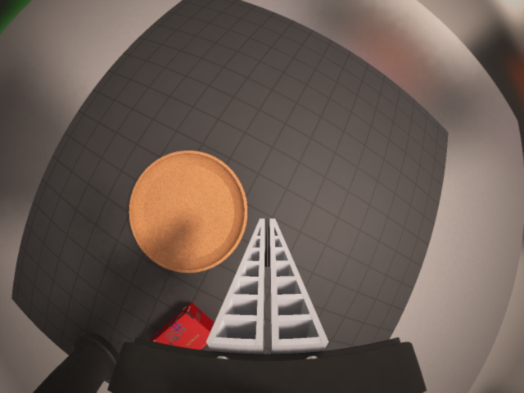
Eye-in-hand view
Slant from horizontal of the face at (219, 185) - 1 degree
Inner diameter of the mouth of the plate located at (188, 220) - 0.153 m
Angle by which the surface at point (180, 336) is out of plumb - 90 degrees
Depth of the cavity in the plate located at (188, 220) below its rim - 0.014 m
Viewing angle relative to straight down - 11 degrees
